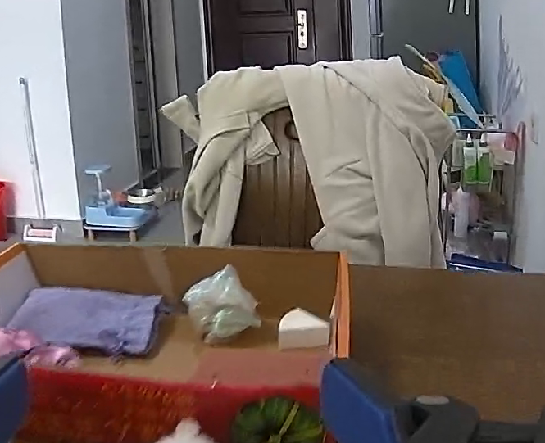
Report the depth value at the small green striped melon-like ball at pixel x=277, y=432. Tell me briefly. Its depth is about 0.34m.
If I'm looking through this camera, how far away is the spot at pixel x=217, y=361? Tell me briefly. About 0.49m from the camera.
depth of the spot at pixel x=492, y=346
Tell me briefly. Close to 0.51m.
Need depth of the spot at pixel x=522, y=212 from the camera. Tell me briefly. I'd say 1.88m.
